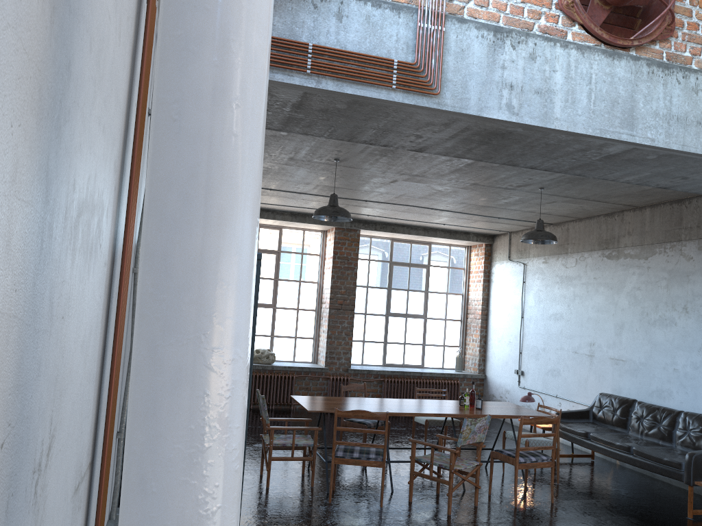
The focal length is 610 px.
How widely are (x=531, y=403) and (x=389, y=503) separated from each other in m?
5.83

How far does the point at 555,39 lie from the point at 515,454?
4.57 meters

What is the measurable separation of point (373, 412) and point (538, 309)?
6161 millimetres

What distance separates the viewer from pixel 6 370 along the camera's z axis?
2.37 feet

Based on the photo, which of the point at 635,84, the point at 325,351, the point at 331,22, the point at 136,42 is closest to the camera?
the point at 136,42

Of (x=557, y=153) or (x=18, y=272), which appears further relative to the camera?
(x=557, y=153)

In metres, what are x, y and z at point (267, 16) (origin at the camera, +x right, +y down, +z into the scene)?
(-0.11, -0.33, 0.81)

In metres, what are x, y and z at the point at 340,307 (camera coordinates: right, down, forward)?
(-0.22, 0.91, 12.47)

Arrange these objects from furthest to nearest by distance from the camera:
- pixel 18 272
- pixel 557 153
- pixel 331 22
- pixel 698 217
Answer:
1. pixel 698 217
2. pixel 557 153
3. pixel 331 22
4. pixel 18 272

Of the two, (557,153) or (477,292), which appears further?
(477,292)

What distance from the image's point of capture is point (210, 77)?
0.75 metres

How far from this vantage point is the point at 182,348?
28.5 inches

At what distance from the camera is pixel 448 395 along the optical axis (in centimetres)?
1280

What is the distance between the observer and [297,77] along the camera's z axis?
3838mm

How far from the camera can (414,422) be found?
9.04 metres

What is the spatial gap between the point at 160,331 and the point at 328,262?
39.5 ft

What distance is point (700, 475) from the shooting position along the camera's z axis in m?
6.72

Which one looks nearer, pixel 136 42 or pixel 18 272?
pixel 18 272

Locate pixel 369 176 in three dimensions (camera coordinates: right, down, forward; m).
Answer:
(0.25, -1.21, 8.45)

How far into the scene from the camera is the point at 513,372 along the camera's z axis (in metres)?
12.2

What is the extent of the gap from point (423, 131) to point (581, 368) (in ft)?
23.1

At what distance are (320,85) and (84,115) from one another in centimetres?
294

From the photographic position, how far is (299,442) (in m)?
7.03
